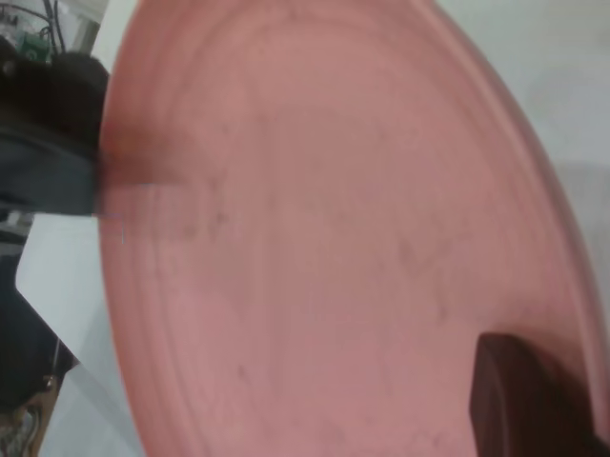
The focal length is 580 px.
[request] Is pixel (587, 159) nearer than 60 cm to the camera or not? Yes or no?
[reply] Yes.
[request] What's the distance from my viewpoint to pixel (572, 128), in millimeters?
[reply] About 281 mm.
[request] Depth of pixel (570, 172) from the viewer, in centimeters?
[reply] About 27.7 cm.
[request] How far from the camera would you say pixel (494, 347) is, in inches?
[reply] About 4.6 in.
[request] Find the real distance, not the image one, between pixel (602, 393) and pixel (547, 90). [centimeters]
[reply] About 22.7 cm.
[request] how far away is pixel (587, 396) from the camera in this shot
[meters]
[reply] About 0.108 m.
